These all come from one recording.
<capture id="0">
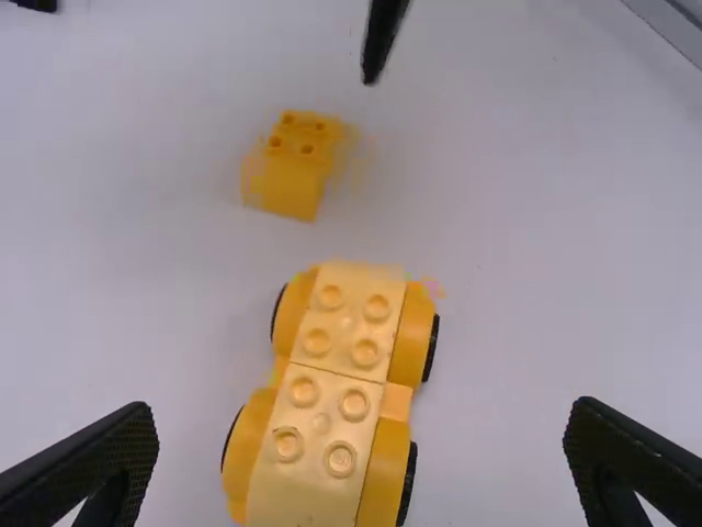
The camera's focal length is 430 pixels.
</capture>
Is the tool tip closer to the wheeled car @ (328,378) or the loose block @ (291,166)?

the wheeled car

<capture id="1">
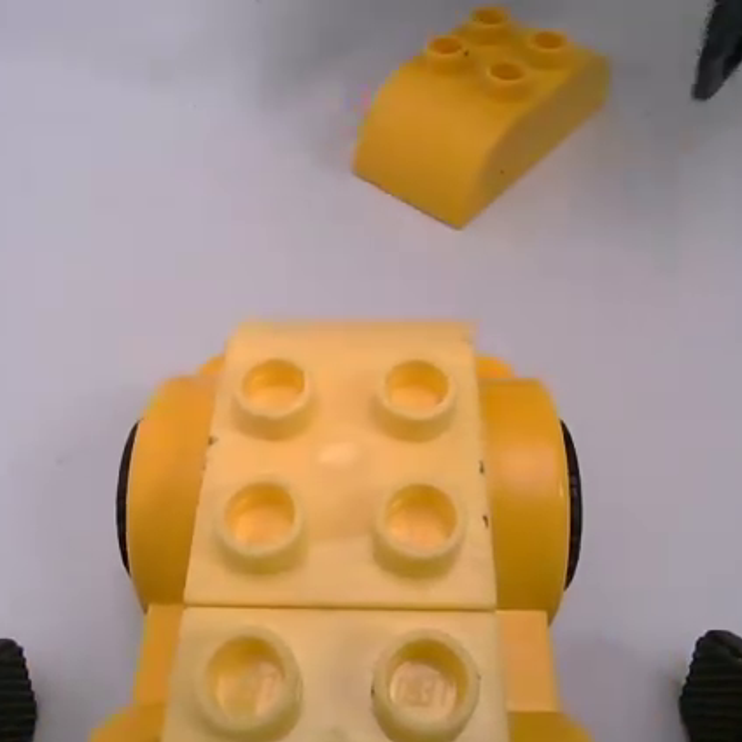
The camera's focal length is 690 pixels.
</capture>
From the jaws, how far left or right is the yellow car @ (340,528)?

left: 0.2 centimetres

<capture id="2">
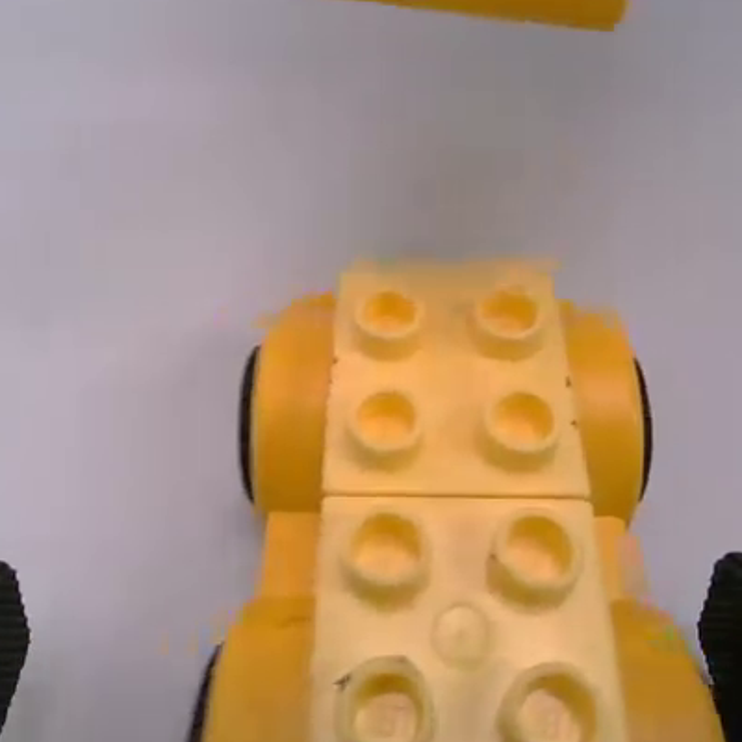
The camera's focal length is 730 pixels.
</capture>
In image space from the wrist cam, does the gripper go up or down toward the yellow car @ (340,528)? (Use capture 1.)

up

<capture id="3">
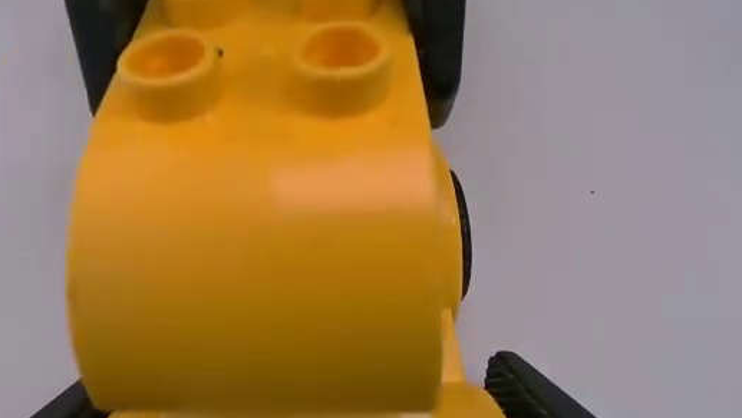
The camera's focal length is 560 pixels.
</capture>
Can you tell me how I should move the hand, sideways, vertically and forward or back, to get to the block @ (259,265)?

left: 0.5 centimetres / up: 4.4 centimetres / back: 2.8 centimetres

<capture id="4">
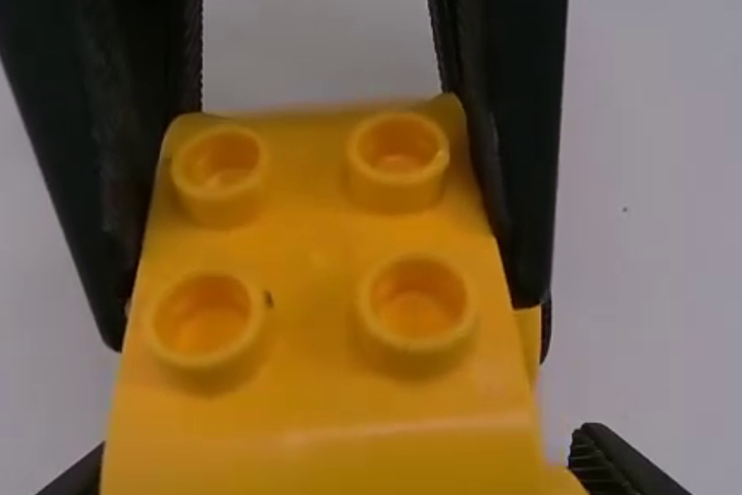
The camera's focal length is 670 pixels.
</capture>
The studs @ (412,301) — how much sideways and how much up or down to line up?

right: 0.5 centimetres / up: 4.1 centimetres

